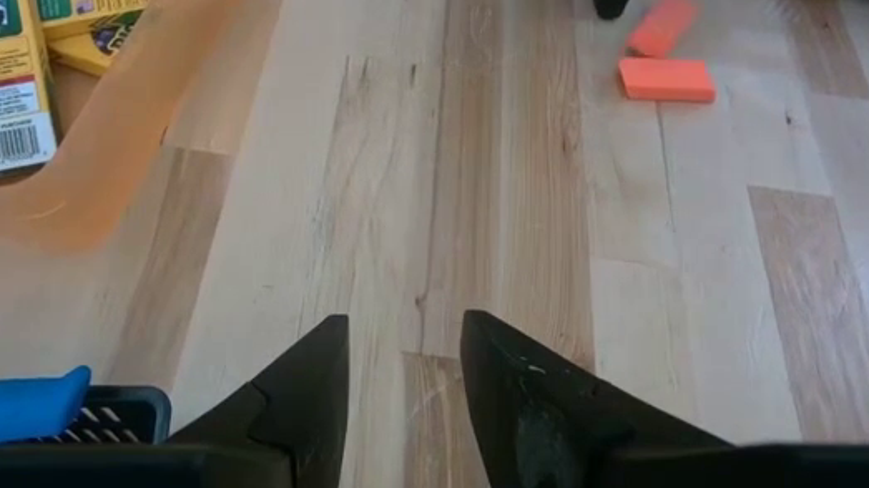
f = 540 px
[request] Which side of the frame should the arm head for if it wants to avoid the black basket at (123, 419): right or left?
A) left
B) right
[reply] B
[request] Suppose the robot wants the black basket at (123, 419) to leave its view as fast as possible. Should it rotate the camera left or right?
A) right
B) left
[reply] A
